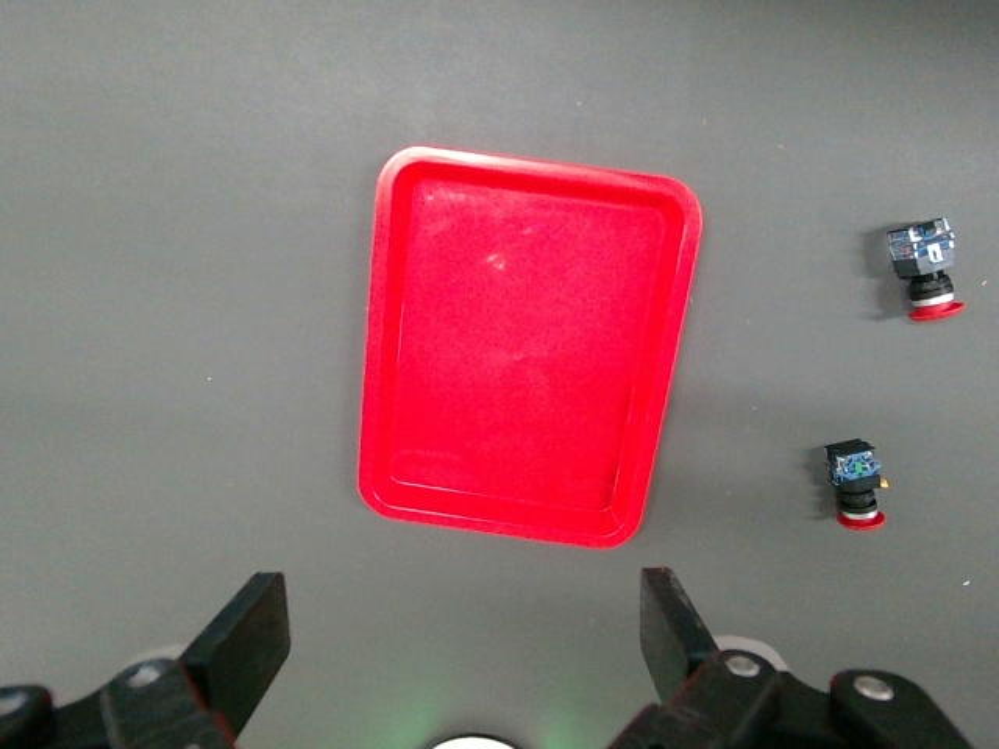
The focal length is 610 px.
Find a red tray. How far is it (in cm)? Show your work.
Position in the image: (531, 345)
Edges: (496, 534), (545, 161)
Apparent size = sqrt((545 - 496)^2 + (534 - 161)^2) = 376 px
Actual size ≈ 33.3 cm
Depth = focal length * actual size / apparent size = 610 * 33.3 / 376 = 54.0 cm
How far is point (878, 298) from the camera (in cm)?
51.8
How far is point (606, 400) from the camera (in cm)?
55.5
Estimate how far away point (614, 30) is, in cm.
47.5
